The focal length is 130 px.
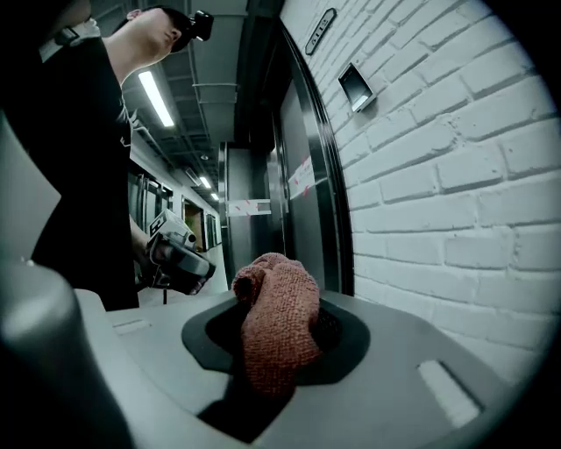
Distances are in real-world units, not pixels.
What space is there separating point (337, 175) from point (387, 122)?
19.5 centimetres

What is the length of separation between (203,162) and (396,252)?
4604 millimetres

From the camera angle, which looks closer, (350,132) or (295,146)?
(350,132)

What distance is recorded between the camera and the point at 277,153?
4.162 feet

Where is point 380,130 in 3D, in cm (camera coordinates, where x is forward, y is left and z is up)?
(22.0, -22.7, 21.0)

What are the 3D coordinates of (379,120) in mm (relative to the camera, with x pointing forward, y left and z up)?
(216, -226, 236)

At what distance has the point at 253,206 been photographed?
6.710ft

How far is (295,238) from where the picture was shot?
1.223 meters

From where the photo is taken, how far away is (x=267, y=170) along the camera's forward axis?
2135 mm

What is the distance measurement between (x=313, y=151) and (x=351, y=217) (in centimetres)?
26.4

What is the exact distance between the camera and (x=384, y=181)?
24.4cm

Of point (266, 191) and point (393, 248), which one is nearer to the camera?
point (393, 248)

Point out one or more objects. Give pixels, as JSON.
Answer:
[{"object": "reddish cloth", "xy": [278, 321]}]

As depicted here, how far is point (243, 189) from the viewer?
6.594 ft

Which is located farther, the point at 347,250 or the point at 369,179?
the point at 347,250

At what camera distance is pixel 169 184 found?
11.217ft

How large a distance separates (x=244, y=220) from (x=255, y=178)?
71.1 centimetres

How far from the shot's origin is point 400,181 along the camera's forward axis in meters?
0.209
